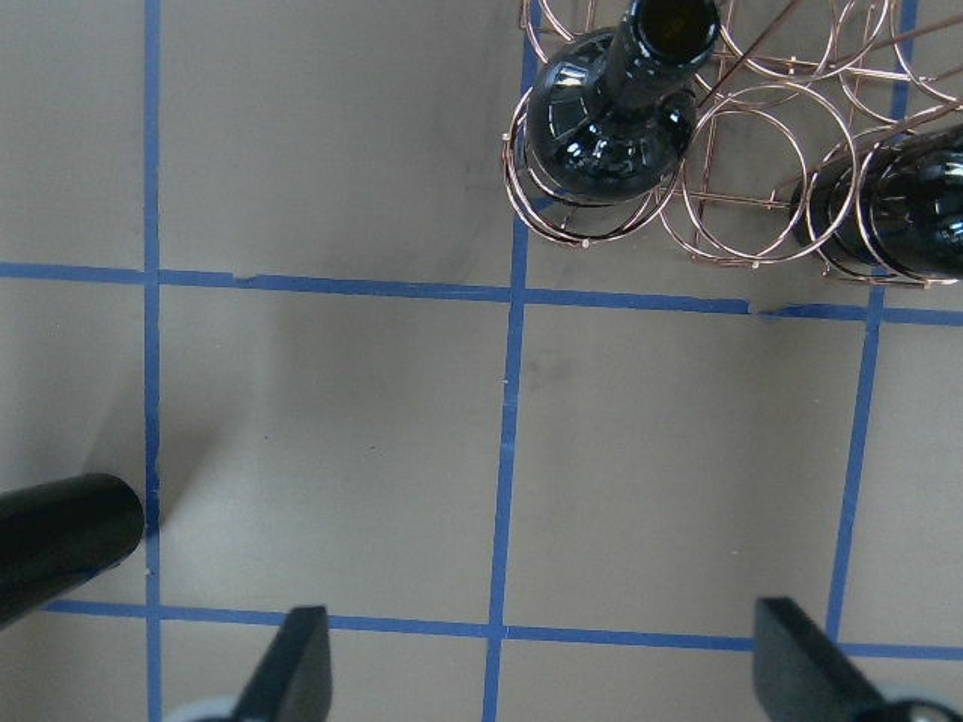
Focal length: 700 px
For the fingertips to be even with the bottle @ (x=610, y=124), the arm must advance 124 mm.
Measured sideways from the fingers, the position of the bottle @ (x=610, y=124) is 36 mm to the right.
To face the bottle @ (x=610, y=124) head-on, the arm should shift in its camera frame up.
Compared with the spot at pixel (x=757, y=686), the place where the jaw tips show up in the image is higher.
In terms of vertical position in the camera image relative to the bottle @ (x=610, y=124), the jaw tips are further down.
